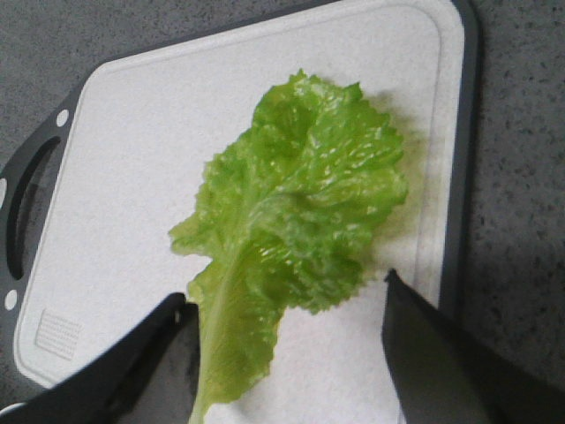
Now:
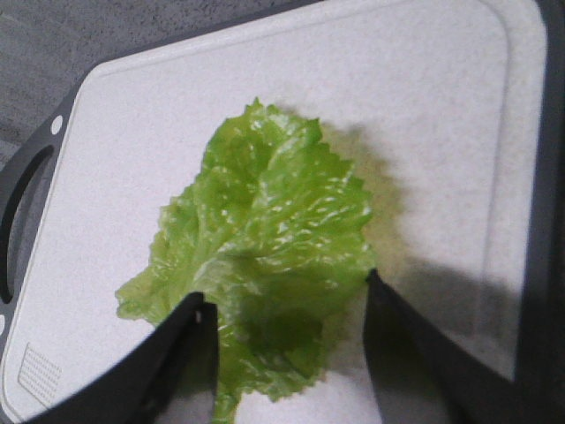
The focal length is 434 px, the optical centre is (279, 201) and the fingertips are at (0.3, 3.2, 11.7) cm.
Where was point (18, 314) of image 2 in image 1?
[32, 286]
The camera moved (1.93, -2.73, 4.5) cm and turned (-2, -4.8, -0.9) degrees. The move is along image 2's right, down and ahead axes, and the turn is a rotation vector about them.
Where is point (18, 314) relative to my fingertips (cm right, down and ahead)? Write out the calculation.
Match in image 1: (32, 286)
Lens distortion: small
With the camera's turn undone = (32, 286) rotated by (2, 4.8, 0.9) degrees = (78, 264)
Parallax in x = 78 − 18 = 60 px
Pixels from centre = 78 − 279 = -201 px
Depth = (focal length × move right − pixels from centre × move ahead) ÷ parallax = (434 × 1.93 − (-201) × 4.5) ÷ 60 = (837.62 − (-904.5)) ÷ 60 = 1742.12 ÷ 60 = 29.0 cm
Right of the camera ≈ -17.2 cm
Down from the camera ≈ 7.4 cm
From the fingertips = (right, down, depth) − fingertips = (-17.2, 7.4, 29.0) − (0.3, 3.2, 11.7) = (-17.5, 4.2, 17.3) cm
If I closed now, would that point be between the fingertips? no
